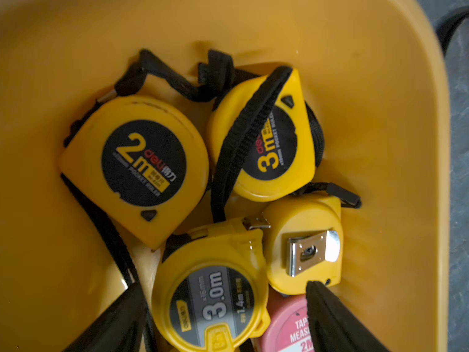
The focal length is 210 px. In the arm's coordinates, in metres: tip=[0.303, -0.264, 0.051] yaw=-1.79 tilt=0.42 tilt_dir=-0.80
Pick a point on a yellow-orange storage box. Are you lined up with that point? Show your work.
Yellow-orange storage box: pixel (20, 127)
Going straight down, the gripper lands at: (222, 294)
Error right in the picture ≈ -0.070 m
Error up in the picture ≈ 0.069 m
Picture right, in the arm's axes = (cos(yaw), sin(yaw)) = (cos(-1.79), sin(-1.79)) = (-0.217, -0.976)
Picture up, in the arm's axes = (-sin(yaw), cos(yaw)) = (0.976, -0.217)
Move = error right × picture right + error up × picture up = -0.070 × (-0.217, -0.976) + 0.069 × (0.976, -0.217) = (0.083, 0.053) m
New position = tip + move = (0.303, -0.264) + (0.083, 0.053) = (0.386, -0.211) m
Distance to move = √(0.083² + 0.053²) = 0.098 m
Lined up (within 0.02 m)? 0.098 ≥ 0.02, so no
